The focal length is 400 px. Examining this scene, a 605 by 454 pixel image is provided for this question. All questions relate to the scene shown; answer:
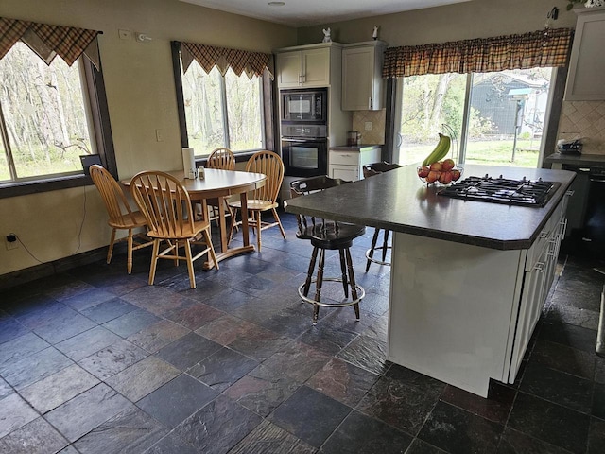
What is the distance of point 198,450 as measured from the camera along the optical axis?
159cm

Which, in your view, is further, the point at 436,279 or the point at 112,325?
the point at 112,325

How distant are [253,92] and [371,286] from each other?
327cm

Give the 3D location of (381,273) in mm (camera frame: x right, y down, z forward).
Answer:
(640, 380, 3242)

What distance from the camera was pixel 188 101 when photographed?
173 inches

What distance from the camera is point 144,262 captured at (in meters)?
3.63

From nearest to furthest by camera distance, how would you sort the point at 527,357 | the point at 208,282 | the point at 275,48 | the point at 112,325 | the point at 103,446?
1. the point at 103,446
2. the point at 527,357
3. the point at 112,325
4. the point at 208,282
5. the point at 275,48

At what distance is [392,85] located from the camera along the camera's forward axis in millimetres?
4863

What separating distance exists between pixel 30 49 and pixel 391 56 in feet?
11.8

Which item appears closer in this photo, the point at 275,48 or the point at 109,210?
the point at 109,210

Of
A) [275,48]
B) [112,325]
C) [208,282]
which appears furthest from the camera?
[275,48]

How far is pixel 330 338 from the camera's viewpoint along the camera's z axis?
2.36 metres

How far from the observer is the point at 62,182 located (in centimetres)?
340

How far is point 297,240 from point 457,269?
2513 millimetres

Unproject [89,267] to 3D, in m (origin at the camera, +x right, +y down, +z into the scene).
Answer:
(-1.90, 0.36, 3.56)

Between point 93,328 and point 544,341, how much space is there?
272 cm

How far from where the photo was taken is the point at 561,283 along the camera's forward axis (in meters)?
3.04

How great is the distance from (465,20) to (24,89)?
4227mm

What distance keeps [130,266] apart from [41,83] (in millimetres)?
1667

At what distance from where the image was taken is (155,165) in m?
4.05

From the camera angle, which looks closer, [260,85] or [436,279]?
[436,279]

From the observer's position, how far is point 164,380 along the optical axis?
2.01 m

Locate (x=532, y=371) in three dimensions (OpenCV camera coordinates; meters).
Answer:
(1.17, 0.74, 2.04)
